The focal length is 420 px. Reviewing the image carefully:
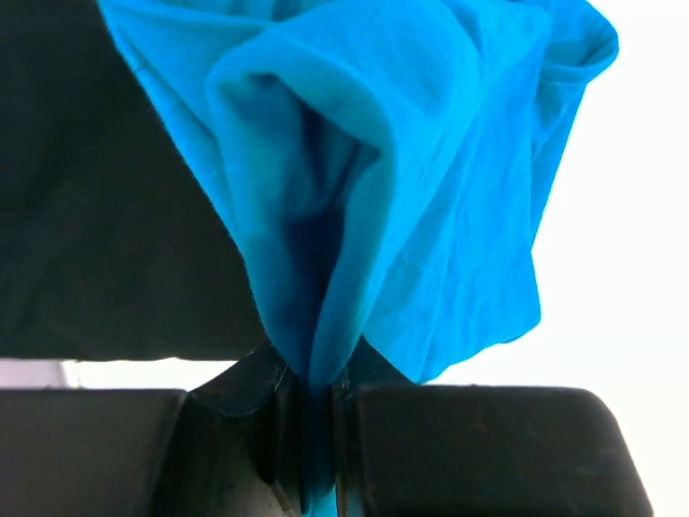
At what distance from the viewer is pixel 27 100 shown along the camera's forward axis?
0.197 m

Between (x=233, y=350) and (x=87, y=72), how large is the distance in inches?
6.62

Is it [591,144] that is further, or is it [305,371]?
[591,144]

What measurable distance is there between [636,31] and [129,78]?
0.868ft

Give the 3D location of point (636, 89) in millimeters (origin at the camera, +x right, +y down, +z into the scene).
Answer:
(168, -99, 235)

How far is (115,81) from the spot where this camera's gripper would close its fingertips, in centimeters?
15.1

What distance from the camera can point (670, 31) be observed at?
0.225 meters

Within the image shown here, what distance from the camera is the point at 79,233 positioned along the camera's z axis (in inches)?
9.07

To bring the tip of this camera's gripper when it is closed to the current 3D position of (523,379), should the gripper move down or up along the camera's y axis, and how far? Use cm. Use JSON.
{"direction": "down", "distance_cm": 6.5}

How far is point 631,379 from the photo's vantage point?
0.961 feet

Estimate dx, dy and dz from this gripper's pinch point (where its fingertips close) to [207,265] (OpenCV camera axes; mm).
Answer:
(-70, -17, 90)

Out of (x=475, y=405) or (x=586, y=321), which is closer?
(x=475, y=405)

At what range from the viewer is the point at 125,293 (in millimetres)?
248

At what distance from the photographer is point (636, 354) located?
0.287m

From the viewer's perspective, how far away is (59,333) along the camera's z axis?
0.863 feet

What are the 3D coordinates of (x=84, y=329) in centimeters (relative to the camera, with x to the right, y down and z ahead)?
(-16.0, 4.0, 26.2)

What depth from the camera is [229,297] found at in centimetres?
24.8

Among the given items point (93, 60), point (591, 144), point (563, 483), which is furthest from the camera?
point (591, 144)

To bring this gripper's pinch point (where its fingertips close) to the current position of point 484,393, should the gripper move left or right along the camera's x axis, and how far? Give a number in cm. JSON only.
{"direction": "right", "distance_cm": 1.7}

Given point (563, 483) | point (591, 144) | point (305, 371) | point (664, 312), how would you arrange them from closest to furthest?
point (563, 483) → point (305, 371) → point (591, 144) → point (664, 312)

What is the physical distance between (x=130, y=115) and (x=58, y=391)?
20.3cm

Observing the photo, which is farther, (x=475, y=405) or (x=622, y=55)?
(x=622, y=55)

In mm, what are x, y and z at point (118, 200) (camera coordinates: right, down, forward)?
(-117, -34, 222)

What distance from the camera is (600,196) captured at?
25.5 cm

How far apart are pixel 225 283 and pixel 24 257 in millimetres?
115

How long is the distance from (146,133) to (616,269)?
28.9 cm

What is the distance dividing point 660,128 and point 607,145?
29 mm
